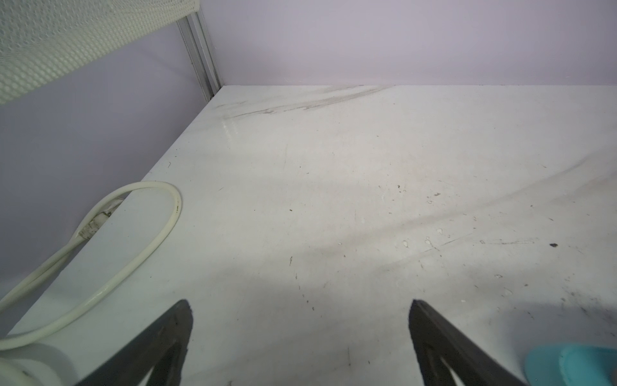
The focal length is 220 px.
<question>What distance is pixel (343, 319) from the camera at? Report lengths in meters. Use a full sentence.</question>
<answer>In this image, the depth of pixel (343, 319) is roughly 0.152m.</answer>
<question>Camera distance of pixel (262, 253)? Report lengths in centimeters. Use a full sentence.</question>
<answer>Pixel (262, 253) is at a depth of 18.9cm.</answer>
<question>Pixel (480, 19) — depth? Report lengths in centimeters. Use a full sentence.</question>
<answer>The camera sees pixel (480, 19) at a depth of 31.5cm.</answer>
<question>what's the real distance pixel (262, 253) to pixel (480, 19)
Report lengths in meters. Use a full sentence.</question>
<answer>Taking depth into account, pixel (262, 253) and pixel (480, 19) are 0.427m apart.</answer>
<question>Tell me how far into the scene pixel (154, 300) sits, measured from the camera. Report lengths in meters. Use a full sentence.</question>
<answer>In this image, the depth of pixel (154, 300) is roughly 0.171m.</answer>
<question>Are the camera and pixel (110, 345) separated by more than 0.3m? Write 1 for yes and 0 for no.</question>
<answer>0</answer>
